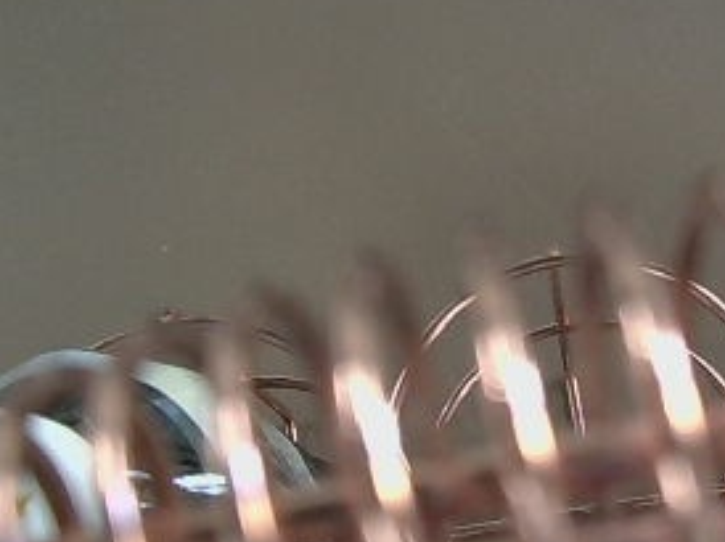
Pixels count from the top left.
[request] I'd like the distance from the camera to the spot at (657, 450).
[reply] 15.2 cm
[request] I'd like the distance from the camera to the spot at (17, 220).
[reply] 43.2 cm
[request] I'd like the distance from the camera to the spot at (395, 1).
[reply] 43.3 cm
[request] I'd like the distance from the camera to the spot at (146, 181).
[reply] 42.8 cm
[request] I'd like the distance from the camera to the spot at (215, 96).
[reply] 43.4 cm
